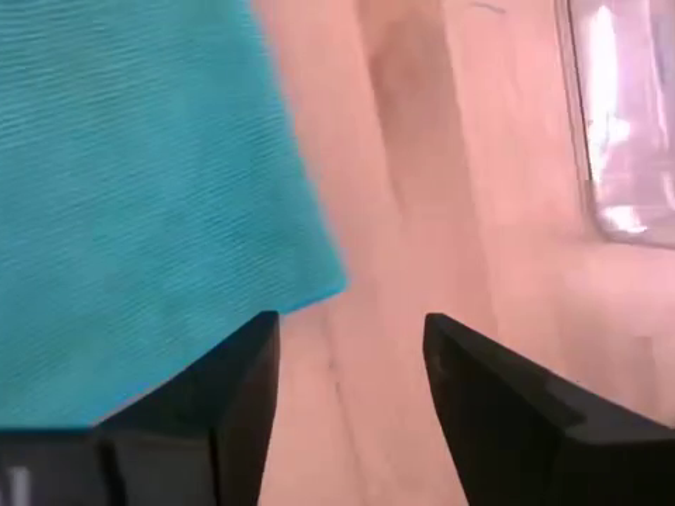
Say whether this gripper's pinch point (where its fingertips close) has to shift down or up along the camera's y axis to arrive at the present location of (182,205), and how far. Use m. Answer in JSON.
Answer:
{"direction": "up", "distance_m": 0.034}

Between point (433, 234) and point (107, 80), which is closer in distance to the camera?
point (107, 80)

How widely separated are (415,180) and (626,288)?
0.605 ft

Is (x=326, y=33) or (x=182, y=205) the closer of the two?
(x=182, y=205)

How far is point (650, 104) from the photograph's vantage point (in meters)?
0.303

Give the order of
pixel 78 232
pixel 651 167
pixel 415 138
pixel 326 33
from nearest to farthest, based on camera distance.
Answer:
pixel 78 232, pixel 326 33, pixel 415 138, pixel 651 167

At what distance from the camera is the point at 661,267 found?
1.051ft

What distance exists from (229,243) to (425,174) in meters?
0.098

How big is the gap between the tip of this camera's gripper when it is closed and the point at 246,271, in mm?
72

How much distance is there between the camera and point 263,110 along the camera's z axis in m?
0.169

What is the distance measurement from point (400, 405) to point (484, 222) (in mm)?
99

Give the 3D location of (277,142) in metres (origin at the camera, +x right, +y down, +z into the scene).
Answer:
(-0.023, -0.042, 0.172)

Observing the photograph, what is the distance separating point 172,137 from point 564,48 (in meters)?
0.224

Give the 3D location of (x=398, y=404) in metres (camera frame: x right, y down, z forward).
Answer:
(0.028, 0.069, 0.211)

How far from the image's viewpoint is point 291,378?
7.20 inches

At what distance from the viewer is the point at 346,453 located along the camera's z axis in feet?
0.650

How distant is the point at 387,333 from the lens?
206mm

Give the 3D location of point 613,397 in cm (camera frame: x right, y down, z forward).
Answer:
(17.8, 9.3, 30.0)

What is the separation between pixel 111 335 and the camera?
14.7cm

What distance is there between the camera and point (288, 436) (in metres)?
0.184

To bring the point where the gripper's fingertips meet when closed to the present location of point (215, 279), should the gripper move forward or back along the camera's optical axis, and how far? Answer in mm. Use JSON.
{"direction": "forward", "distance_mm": 53}

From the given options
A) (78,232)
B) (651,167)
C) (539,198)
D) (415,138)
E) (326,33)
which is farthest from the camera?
(651,167)

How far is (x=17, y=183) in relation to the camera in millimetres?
132

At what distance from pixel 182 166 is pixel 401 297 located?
110 millimetres

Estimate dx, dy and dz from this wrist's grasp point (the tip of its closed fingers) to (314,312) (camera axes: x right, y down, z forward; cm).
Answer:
(-1.5, 0.7, 7.7)

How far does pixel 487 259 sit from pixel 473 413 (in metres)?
0.163

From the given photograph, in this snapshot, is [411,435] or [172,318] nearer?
[172,318]
